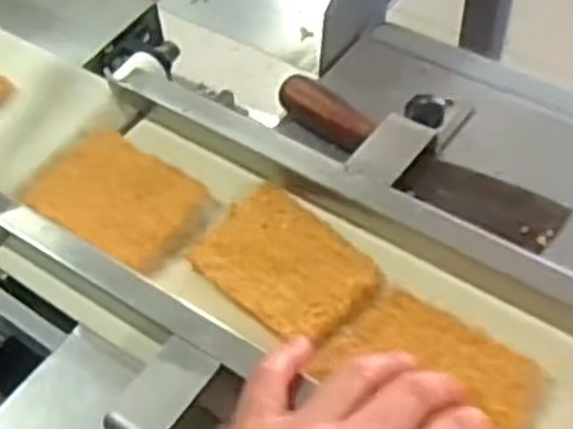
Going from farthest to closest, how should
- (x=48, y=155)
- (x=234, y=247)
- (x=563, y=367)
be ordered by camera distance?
(x=48, y=155)
(x=234, y=247)
(x=563, y=367)

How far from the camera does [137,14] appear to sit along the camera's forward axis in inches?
24.88

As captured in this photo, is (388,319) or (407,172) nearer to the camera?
(388,319)

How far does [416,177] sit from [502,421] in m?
0.159

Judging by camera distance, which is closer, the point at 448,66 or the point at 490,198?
the point at 490,198

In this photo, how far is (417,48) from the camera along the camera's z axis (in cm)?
58.7

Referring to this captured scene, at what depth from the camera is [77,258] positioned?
1.557ft

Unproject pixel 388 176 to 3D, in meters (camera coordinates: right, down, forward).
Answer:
(0.055, -0.021, 0.493)

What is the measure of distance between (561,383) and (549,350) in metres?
0.017

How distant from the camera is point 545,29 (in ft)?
5.883

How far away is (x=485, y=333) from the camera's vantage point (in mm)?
451

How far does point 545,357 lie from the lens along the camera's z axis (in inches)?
17.36

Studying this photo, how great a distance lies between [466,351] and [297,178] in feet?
0.450

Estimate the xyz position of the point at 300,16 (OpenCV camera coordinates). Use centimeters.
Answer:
(1.0, -13.8, 62.5)

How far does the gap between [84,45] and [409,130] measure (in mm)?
237

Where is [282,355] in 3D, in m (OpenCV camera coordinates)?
(-0.002, 0.064, 0.406)

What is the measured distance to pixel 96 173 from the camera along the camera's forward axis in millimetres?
520

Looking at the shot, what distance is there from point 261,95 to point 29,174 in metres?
0.161

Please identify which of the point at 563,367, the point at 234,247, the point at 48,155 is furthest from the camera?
the point at 48,155

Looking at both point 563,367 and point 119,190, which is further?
point 119,190

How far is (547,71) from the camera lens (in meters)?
1.610

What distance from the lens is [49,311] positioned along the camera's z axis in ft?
1.579

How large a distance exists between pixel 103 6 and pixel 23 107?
4.34 inches
